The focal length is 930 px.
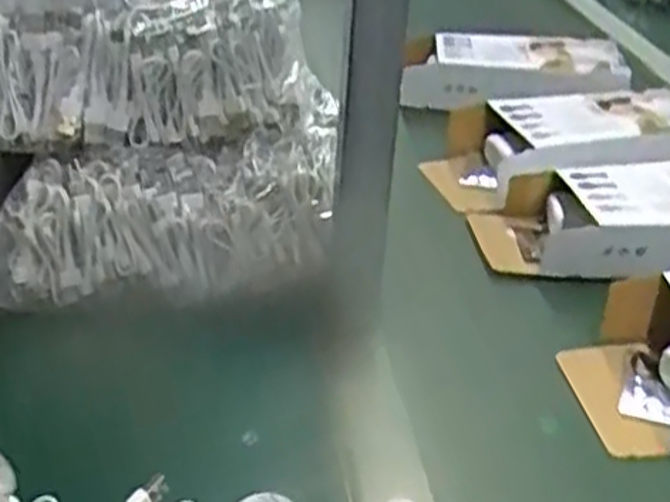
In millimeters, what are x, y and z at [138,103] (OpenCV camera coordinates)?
(-123, -93, 582)

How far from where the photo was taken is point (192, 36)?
23.02 inches

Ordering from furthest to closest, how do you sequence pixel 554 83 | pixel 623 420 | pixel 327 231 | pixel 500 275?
pixel 554 83
pixel 500 275
pixel 327 231
pixel 623 420

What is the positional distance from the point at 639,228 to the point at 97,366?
0.383 m

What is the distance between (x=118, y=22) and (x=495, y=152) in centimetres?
36.7

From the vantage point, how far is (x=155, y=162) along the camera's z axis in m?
0.596

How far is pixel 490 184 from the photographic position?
79.3 centimetres

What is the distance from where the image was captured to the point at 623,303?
60.0 centimetres

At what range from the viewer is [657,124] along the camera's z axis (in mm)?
809

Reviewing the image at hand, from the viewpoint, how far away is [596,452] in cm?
52.4

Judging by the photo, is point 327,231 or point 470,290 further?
point 470,290

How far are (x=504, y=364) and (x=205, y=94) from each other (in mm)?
307

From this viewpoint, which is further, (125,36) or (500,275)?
(500,275)

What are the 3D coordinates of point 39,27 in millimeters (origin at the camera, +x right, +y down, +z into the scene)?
(-182, -137, 568)

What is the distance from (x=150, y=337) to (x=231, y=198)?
10.5cm

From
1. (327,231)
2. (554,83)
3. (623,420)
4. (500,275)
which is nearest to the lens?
(623,420)

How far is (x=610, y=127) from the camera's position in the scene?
0.803 m

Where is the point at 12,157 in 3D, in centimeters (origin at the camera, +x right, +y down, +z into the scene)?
(-20.8, -6.1, 59.5)

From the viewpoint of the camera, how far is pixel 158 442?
65.9cm

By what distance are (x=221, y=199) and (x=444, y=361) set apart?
0.734ft

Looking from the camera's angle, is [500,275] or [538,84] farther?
[538,84]

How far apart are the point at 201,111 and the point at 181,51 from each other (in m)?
0.043

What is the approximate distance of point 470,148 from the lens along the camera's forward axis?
0.838 metres
